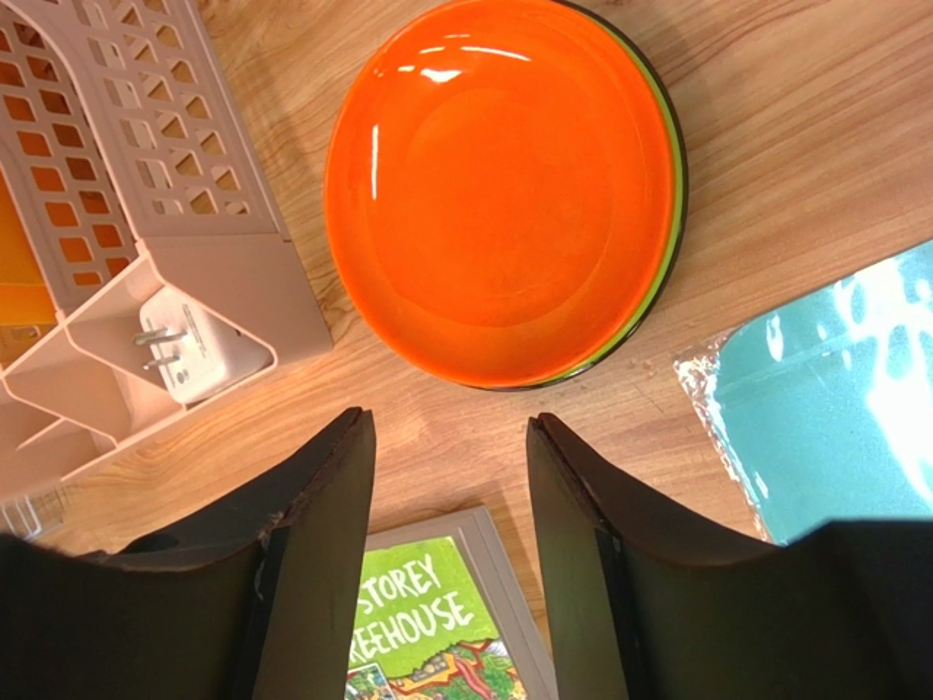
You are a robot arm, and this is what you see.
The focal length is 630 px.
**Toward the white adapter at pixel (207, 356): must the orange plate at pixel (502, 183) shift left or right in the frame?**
left

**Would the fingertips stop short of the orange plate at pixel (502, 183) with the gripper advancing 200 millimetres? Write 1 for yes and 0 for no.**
0

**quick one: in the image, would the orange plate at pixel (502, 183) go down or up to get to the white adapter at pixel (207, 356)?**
down

